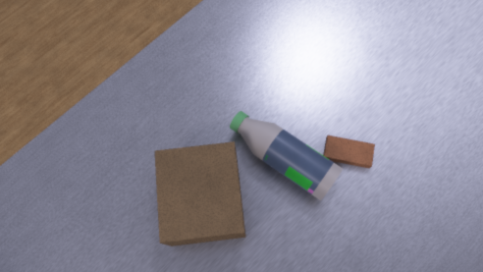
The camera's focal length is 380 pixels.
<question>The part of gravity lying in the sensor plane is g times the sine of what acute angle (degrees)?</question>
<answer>20</answer>
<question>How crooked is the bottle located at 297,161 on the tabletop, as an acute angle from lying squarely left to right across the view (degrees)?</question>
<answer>36</answer>
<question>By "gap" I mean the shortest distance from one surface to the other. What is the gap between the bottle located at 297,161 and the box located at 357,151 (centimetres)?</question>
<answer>0.8</answer>
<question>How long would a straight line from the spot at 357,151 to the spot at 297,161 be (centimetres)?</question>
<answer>10.4</answer>
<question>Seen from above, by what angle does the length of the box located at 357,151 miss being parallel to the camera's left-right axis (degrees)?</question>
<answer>12</answer>
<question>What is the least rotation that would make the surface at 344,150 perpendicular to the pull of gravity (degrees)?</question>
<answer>0</answer>
